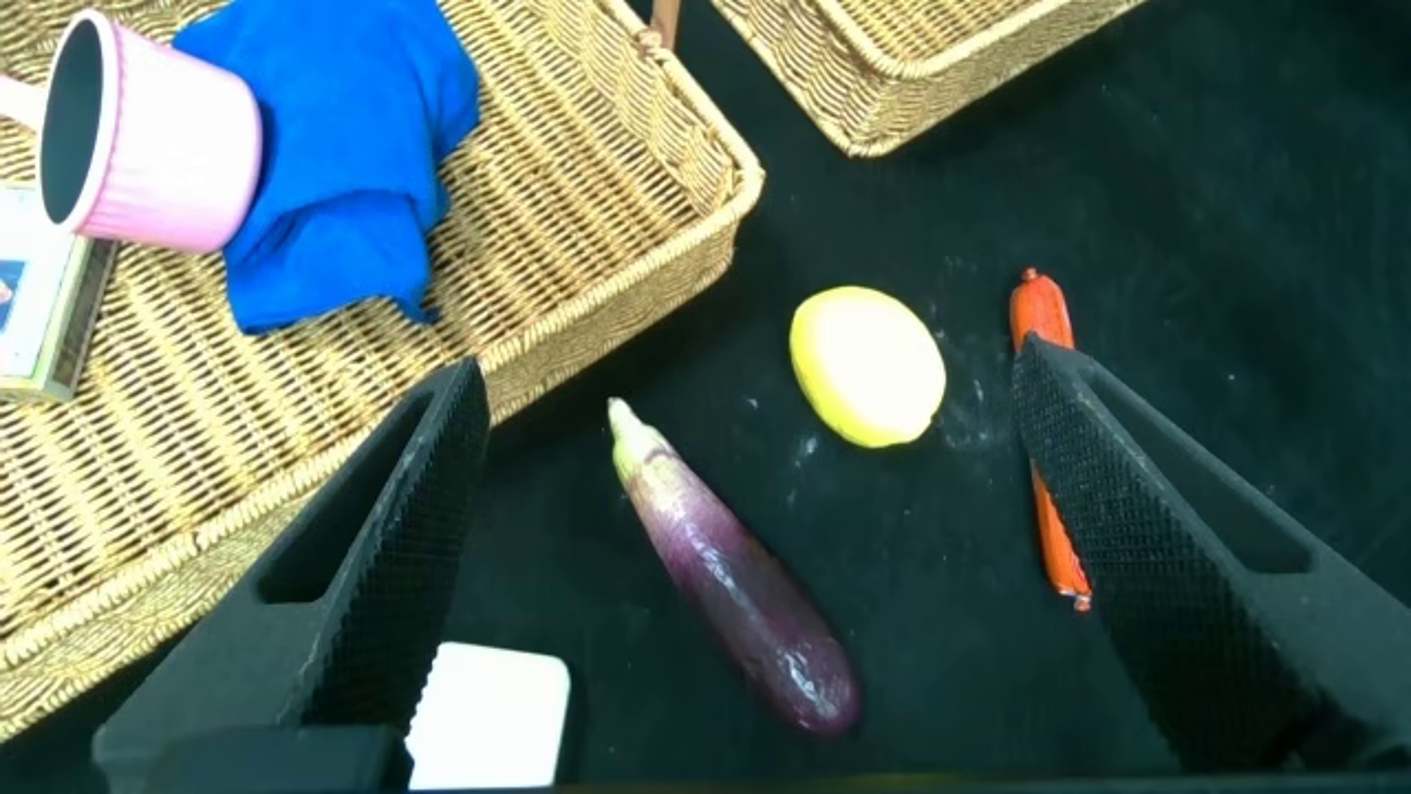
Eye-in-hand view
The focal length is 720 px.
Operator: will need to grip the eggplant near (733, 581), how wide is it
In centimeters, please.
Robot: 3.8
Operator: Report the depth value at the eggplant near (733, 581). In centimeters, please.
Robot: 29.5
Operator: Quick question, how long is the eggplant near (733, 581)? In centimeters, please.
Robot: 16.4
